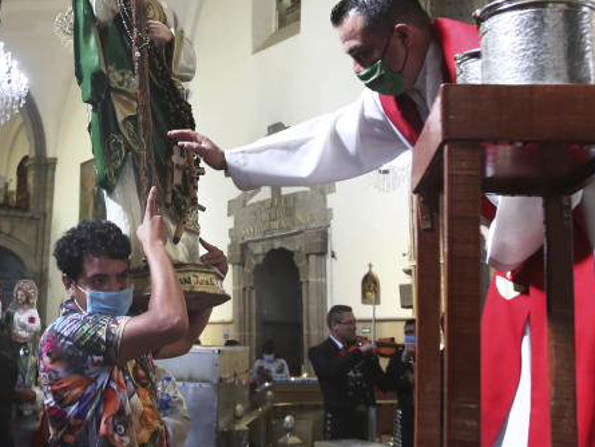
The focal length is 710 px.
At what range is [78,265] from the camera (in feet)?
6.69

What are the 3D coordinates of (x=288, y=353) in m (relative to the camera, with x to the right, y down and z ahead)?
(-0.21, 2.80, 15.08)

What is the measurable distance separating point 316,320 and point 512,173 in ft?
36.9

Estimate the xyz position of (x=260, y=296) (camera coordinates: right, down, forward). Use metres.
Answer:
(-0.77, 1.49, 14.42)

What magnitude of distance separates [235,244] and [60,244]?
12.8 metres

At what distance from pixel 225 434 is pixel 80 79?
2.93 meters

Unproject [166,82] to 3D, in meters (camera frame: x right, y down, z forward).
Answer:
(-0.47, -0.50, 2.54)

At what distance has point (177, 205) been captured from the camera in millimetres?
2471

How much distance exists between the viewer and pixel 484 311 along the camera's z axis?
64.4 inches

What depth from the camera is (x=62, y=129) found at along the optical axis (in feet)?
65.8

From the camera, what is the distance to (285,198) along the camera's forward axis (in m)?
13.5

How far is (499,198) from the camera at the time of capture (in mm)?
1345

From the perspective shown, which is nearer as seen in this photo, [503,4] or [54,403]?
[503,4]

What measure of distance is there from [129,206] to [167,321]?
752 millimetres

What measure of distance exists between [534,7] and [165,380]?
72.6 inches

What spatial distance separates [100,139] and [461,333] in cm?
182

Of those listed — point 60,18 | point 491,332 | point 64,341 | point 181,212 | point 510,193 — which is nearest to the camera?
point 510,193

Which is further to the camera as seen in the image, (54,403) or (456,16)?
(456,16)

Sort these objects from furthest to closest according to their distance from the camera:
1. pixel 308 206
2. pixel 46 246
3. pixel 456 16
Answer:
1. pixel 46 246
2. pixel 308 206
3. pixel 456 16

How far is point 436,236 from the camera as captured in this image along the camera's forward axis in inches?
52.8

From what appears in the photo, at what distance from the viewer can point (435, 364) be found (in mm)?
1268

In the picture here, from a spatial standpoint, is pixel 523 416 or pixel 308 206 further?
pixel 308 206

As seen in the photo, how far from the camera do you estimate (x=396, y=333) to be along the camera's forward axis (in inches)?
425
